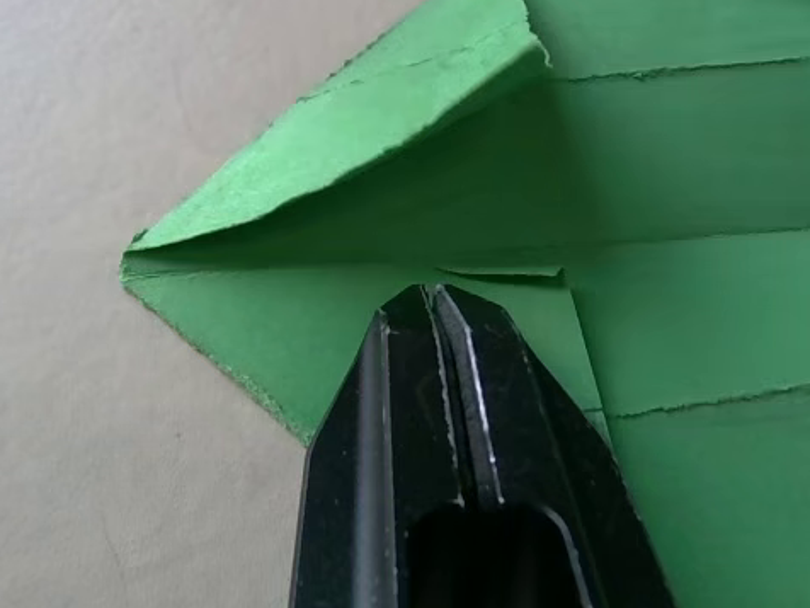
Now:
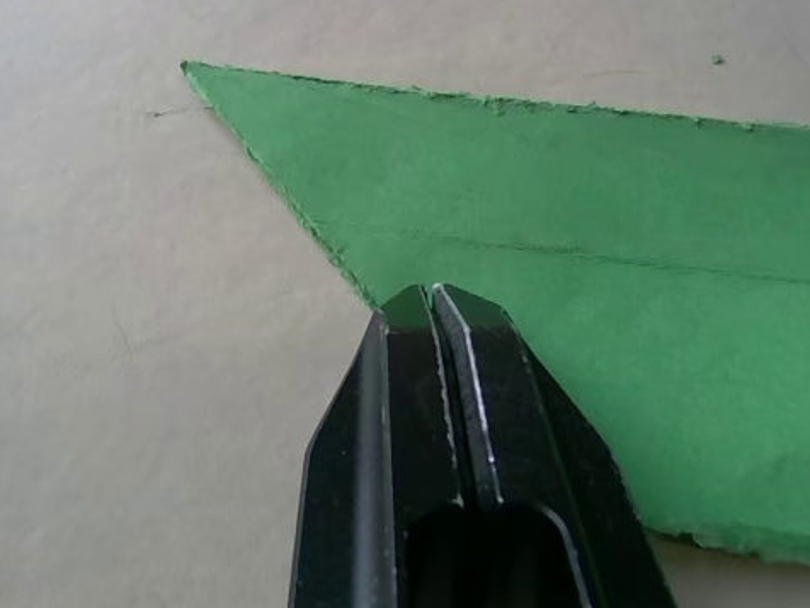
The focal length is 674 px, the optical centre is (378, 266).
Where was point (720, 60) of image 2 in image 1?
moved
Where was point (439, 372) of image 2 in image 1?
on the gripper
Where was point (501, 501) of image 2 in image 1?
on the gripper
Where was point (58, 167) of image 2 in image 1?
[39, 327]
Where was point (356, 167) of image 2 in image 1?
hidden
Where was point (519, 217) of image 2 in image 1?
hidden
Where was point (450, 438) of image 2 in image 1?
on the gripper
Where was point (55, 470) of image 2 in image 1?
out of view
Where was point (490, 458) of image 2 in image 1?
on the gripper
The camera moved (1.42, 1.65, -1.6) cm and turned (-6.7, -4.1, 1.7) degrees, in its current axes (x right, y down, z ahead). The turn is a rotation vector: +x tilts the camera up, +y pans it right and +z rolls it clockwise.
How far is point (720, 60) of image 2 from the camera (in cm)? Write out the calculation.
Same point in image 1: it moved, so can't triangulate
Estimated depth: about 13.1 cm
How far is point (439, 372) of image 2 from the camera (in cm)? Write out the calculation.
Same point in image 1: it moves with the camera, so can't triangulate
Estimated depth: about 7.1 cm
